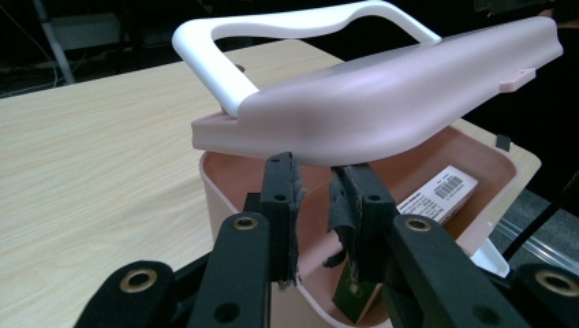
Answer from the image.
[INFO] estimated depth of the spot at pixel column 471, row 200: 269 mm.
[INFO] shallower of the spot at pixel column 160, row 243 and the spot at pixel column 314, row 64: The spot at pixel column 160, row 243.
[INFO] depth reading for the spot at pixel column 321, row 227: 326 mm.
[INFO] depth reading for the spot at pixel column 66, row 254: 275 mm.
[INFO] sensor-to-spot at pixel column 63, row 185 distance: 337 mm.
[INFO] the spot at pixel column 331, row 44 depth value: 1413 mm.
